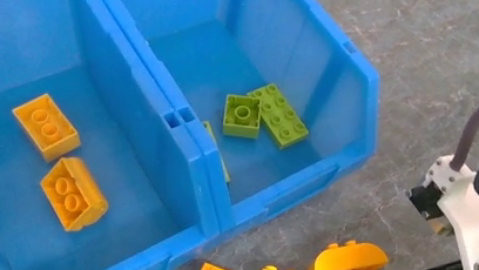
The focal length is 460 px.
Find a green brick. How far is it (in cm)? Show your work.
Position in the image: (281, 119)
Edge pixels: (261, 88), (296, 143)
Size in the image = √((296 - 261)² + (143 - 88)²) = 65 px
Actual size ≈ 6.5 cm
Distance = focal length · actual size / size in the image = 460 · 6.5 / 65 = 46.0 cm
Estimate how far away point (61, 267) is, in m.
0.353
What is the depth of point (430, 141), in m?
0.471
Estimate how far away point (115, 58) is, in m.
0.331
